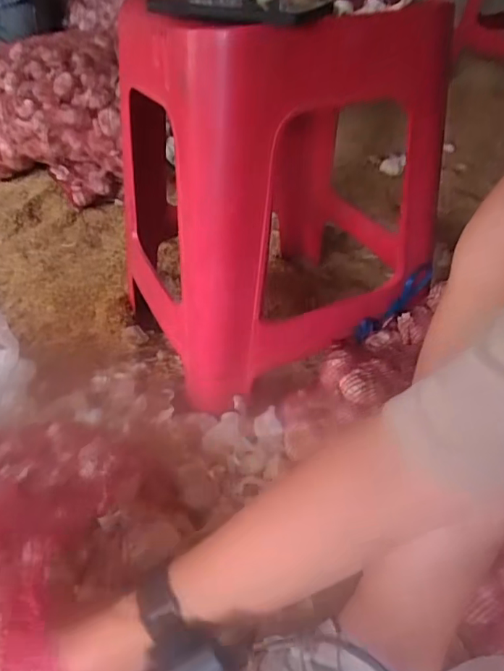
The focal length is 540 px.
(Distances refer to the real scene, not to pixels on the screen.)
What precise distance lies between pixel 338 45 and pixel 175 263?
65.5 centimetres

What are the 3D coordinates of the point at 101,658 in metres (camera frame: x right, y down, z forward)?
(-0.105, 0.224, 0.363)

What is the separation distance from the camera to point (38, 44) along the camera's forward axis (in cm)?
137.0

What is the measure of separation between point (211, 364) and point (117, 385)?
0.471 feet

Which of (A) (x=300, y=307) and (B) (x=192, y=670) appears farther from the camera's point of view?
(A) (x=300, y=307)

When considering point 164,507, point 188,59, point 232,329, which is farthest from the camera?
point 232,329

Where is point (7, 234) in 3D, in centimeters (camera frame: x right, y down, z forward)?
(-54.5, -22.4, 120.4)

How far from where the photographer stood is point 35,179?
4.635 ft

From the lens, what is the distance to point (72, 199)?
49.88 inches

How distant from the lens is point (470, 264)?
45.1cm

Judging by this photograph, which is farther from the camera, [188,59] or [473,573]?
[188,59]

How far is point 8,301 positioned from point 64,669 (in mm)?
791

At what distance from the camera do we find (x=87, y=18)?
1779mm

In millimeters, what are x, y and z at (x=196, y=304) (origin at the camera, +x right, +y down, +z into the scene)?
(-65, -36, 631)

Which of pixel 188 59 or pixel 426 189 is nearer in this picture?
pixel 188 59

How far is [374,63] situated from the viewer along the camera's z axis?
53.4cm

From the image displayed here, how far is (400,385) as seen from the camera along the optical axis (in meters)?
0.607

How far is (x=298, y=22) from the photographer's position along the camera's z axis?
47.6 centimetres

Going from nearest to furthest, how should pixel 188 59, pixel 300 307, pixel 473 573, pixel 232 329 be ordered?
pixel 473 573
pixel 188 59
pixel 232 329
pixel 300 307

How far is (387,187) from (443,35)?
29.63 inches

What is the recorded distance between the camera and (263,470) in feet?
2.134

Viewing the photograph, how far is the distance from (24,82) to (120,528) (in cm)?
106.9

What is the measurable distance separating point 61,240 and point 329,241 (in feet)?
1.902
